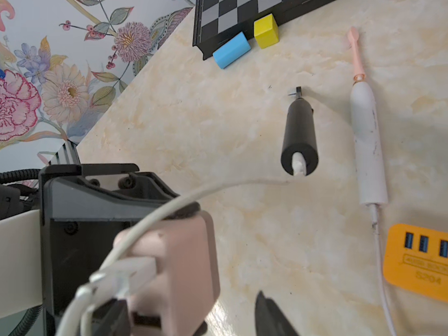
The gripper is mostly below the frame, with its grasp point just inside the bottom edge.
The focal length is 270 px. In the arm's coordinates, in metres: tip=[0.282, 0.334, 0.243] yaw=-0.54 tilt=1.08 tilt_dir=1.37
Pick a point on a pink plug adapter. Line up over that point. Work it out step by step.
Pink plug adapter: pixel (174, 302)
Going straight down, the gripper lands at: (195, 318)
Error right in the image ≈ -0.003 m
Error up in the image ≈ 0.004 m
Image right, in the arm's axes = (cos(yaw), sin(yaw)) = (cos(-0.54), sin(-0.54)) = (0.858, -0.514)
Image up, in the arm's axes = (-sin(yaw), cos(yaw)) = (0.514, 0.858)
Move = error right * image right + error up * image up = -0.003 * (0.858, -0.514) + 0.004 * (0.514, 0.858) = (-0.001, 0.005) m
New position = tip + move = (0.282, 0.334) + (-0.001, 0.005) = (0.281, 0.339) m
Length of the move = sqrt((-0.001)^2 + 0.005^2) = 0.005 m
Lined up before the move (within 0.02 m)? 0.005 < 0.02, so yes
